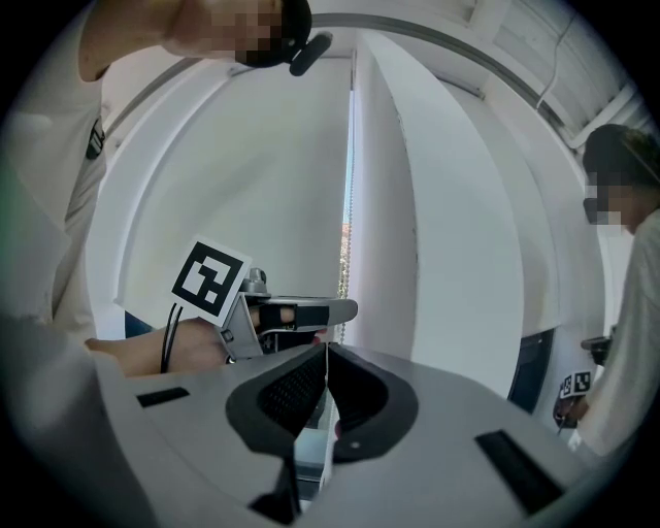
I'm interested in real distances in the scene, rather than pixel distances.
Q1. How far does point (293, 171) sit from point (310, 397)?
A1. 41.4 cm

Q2. I want to know how far point (264, 177) is from the camera.
A2. 33.5 cm

Q3. Find the real distance, not the image one, between point (236, 215) and point (285, 187).
A3. 12.9 cm

Q4. dist point (264, 177) to point (260, 218)?
A4. 11.2 cm

Q5. Give the depth of point (285, 187) relative to the camera.
A5. 33.2 cm

Q6. Estimate the camera's range to point (310, 397).
A6. 8.3 cm

Q7. i need the depth for point (293, 171)
A7. 34.1 cm

